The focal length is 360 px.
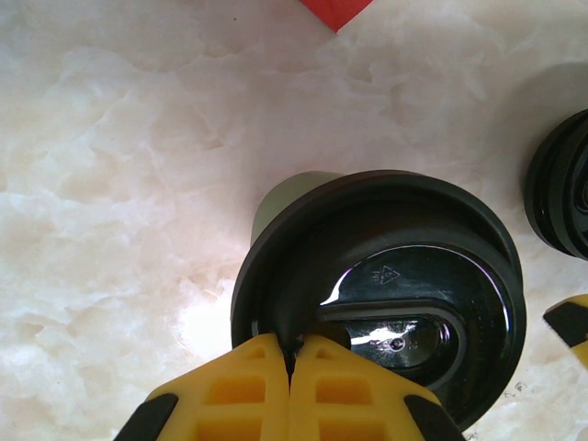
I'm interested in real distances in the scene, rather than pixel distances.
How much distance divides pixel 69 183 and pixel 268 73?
0.381 ft

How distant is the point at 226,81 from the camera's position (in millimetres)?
182

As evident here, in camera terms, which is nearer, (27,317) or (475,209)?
(475,209)

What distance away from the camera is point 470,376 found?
0.104 meters

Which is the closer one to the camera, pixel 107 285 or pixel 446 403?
pixel 446 403

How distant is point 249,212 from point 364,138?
76 millimetres

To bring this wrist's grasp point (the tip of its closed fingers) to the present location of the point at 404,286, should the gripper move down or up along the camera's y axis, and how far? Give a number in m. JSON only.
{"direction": "up", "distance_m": 0.019}

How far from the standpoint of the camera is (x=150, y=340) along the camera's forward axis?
0.213m

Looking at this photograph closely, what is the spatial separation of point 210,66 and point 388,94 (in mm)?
95

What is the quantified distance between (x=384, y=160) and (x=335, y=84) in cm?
5.0

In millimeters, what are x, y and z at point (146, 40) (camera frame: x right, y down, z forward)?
(-68, -87, 171)

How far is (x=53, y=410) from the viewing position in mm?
216

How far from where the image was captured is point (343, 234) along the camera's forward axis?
0.278 ft

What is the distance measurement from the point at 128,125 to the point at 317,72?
0.328 feet

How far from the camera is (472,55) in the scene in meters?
0.198

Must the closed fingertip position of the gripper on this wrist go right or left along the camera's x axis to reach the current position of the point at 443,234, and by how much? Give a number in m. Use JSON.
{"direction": "right", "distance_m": 0.035}

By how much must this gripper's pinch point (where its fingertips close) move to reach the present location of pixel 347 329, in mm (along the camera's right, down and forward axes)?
(15, -7, 0)

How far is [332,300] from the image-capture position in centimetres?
8.4

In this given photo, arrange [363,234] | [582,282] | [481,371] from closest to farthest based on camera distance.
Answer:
1. [363,234]
2. [481,371]
3. [582,282]

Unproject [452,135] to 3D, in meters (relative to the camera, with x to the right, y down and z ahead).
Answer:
(0.095, -0.051, 0.208)

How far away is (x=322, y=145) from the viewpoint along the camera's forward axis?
0.198 meters

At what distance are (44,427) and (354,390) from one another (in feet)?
0.773

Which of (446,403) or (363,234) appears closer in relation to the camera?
(363,234)

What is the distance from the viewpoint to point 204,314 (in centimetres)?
21.4

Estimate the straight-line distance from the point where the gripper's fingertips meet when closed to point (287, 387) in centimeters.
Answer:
2.7

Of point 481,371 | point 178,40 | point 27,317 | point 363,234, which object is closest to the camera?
point 363,234

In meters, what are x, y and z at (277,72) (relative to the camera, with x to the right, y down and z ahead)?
(-0.006, -0.077, 0.184)
